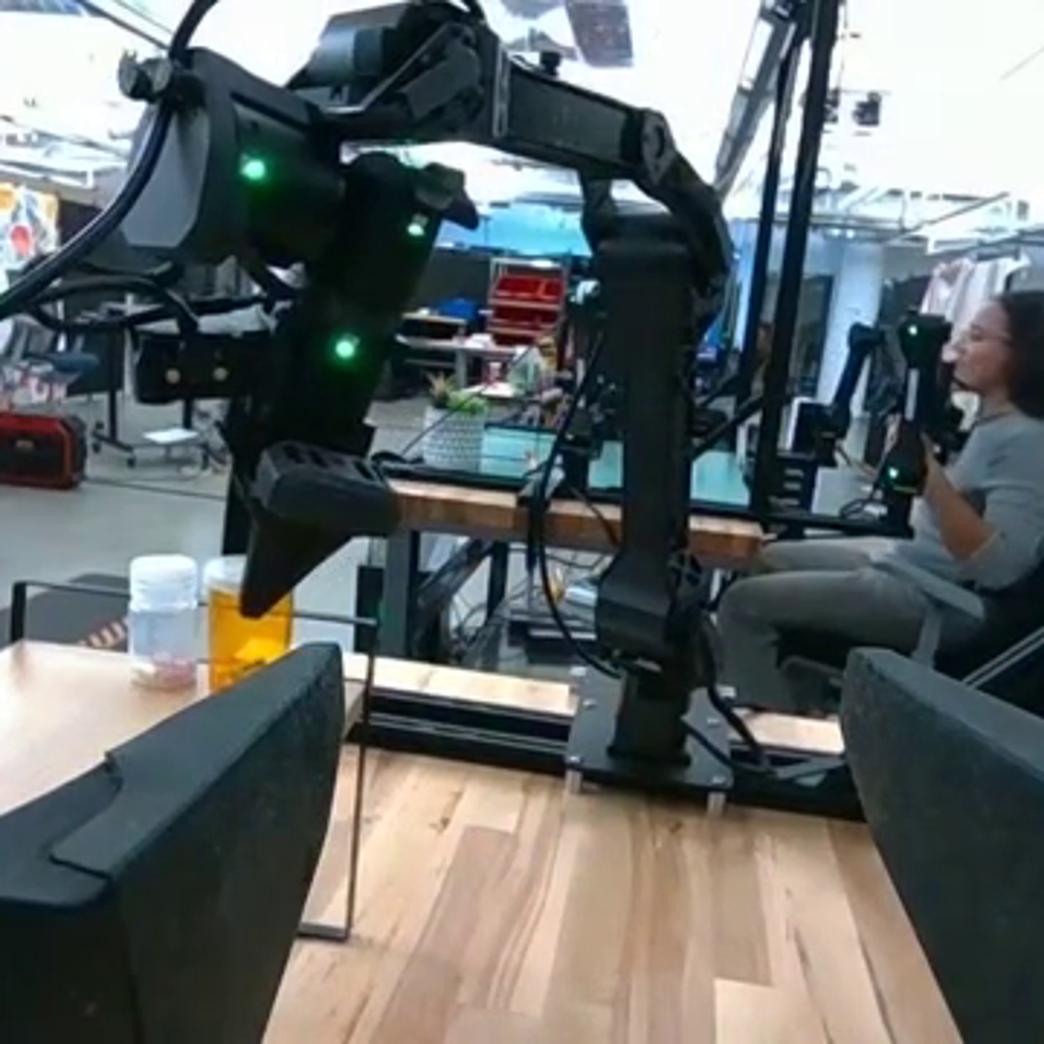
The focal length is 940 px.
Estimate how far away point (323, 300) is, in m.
0.399
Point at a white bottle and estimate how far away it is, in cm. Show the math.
Position in the image: (163, 575)
Edge pixels: (165, 555), (165, 685)
Apparent size = 685 - 555 = 130 px
Physical size ≈ 6.8 cm
Depth = focal length * physical size / apparent size = 940 * 6.8 / 130 = 49.2 cm
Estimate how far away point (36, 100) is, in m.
5.222
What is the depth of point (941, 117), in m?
4.701
